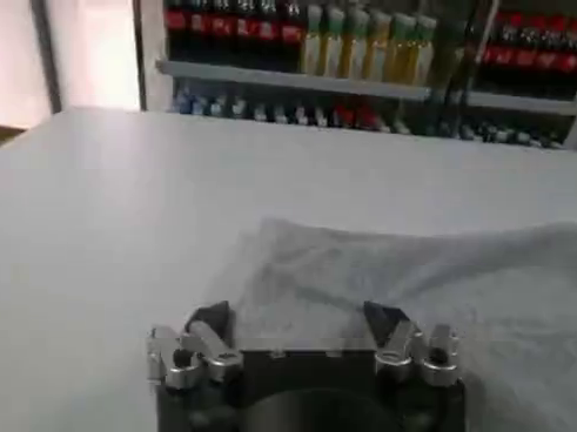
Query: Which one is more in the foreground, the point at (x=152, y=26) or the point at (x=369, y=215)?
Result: The point at (x=369, y=215)
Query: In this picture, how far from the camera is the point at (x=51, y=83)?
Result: 180.2 centimeters
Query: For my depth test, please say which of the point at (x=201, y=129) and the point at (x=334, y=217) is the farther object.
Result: The point at (x=201, y=129)
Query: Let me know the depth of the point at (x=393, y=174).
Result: 45.3 centimeters
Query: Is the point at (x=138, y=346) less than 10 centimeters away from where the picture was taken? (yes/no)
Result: No
